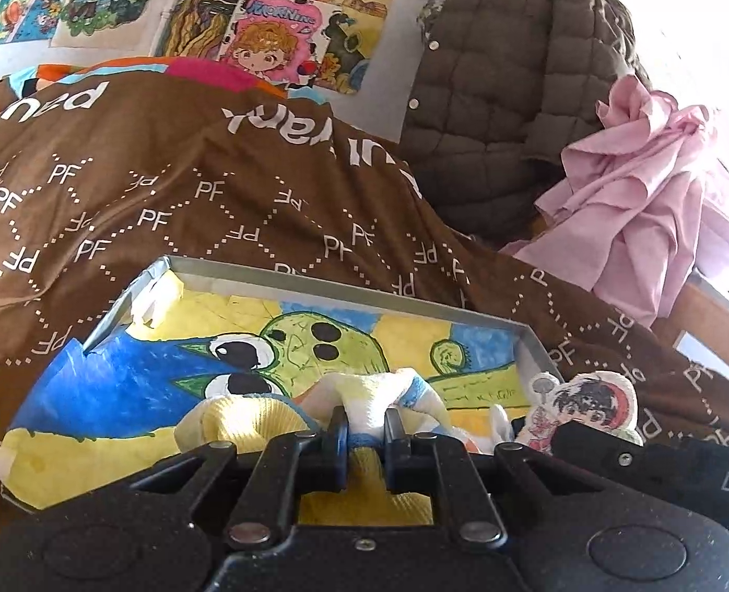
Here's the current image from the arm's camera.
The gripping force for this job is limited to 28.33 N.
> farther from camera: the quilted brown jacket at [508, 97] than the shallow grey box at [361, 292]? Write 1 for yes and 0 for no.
1
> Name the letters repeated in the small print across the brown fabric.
The letters PF
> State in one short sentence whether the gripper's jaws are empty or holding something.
The jaws are holding a piece of pale cloth.
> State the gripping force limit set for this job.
28.33 N
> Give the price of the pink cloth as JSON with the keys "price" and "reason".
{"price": null, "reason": "The photo can't show what the cloth cost."}
